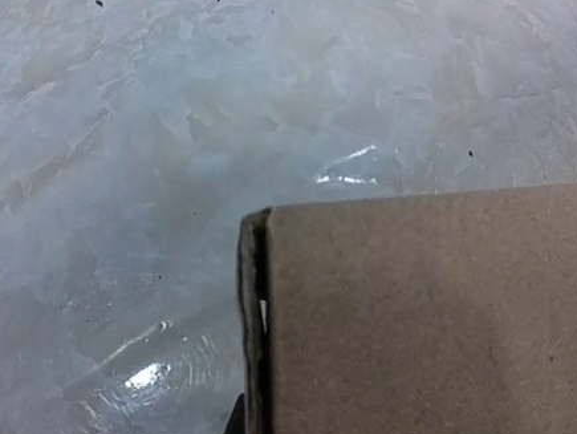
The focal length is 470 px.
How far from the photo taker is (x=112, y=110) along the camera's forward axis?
0.197 metres

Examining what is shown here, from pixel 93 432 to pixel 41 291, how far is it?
0.057 metres

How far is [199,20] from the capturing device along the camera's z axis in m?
0.224

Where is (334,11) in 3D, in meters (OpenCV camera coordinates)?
(0.026, -0.112, 0.238)

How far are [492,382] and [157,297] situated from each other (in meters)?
0.140

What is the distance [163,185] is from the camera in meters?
0.187

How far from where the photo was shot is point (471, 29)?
9.77 inches

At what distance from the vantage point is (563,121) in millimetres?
231

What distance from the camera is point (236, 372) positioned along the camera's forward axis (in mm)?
164

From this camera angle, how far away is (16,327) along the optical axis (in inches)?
6.16

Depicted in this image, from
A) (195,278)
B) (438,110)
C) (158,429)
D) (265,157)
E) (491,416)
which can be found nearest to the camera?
(491,416)

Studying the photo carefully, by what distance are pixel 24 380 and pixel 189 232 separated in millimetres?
87

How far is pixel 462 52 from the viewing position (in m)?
0.240

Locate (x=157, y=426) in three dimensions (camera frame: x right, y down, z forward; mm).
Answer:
(-46, 75, 152)

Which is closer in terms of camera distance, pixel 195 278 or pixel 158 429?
pixel 158 429

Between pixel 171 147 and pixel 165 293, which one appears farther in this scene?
pixel 171 147

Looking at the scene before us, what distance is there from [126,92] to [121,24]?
0.152ft

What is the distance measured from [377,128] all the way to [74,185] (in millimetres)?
137

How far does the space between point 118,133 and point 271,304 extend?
0.163 meters

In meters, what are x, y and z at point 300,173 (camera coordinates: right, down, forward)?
(0.005, -0.018, 0.197)

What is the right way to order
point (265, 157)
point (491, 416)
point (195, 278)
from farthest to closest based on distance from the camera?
point (265, 157) → point (195, 278) → point (491, 416)

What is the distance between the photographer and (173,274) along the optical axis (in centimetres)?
17.4

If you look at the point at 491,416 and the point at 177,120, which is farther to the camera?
the point at 177,120
